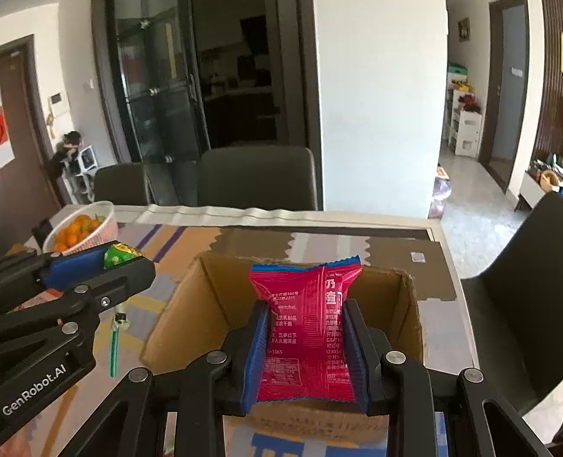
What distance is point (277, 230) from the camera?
0.58 m

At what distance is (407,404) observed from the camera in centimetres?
5.2

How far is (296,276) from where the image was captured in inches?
4.63

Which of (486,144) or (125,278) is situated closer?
(125,278)

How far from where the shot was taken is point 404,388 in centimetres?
5.7

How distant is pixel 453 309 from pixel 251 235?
1.395 feet

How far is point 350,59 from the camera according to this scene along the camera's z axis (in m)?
0.99

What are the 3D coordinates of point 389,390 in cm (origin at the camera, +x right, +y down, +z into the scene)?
(3.0, 4.7, 6.2)

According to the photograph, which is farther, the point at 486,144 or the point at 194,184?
the point at 486,144

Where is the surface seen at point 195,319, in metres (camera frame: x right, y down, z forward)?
(-0.100, 0.103, 0.282)

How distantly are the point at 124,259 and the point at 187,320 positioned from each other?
0.497 feet

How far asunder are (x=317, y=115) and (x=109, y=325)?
1.18m

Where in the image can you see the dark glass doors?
[164,74]

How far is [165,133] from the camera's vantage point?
1662 millimetres

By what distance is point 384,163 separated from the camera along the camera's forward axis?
1.24 meters

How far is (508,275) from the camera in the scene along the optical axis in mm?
508

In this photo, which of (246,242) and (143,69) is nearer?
(246,242)

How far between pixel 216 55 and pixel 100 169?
309.0 centimetres
